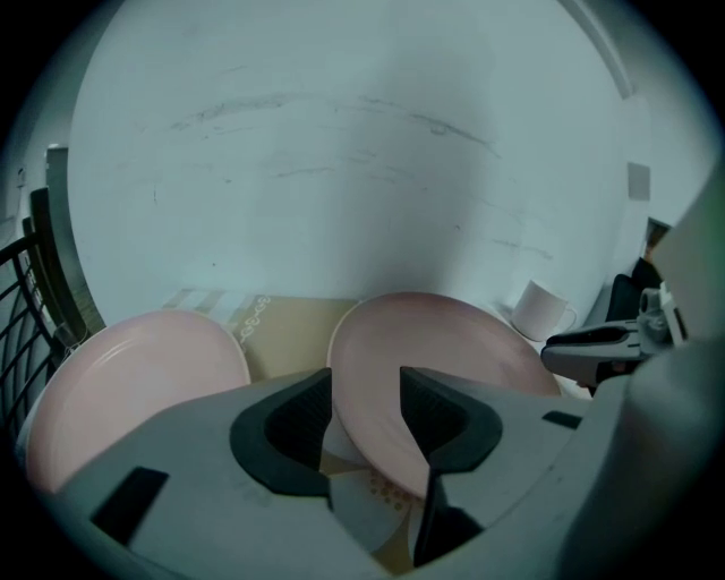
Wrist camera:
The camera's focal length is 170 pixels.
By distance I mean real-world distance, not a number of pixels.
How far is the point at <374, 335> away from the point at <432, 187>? 8.6 inches.
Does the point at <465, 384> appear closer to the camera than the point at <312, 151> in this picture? Yes.
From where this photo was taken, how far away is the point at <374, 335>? 6.2 inches.
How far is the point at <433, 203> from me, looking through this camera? 9.0 inches.
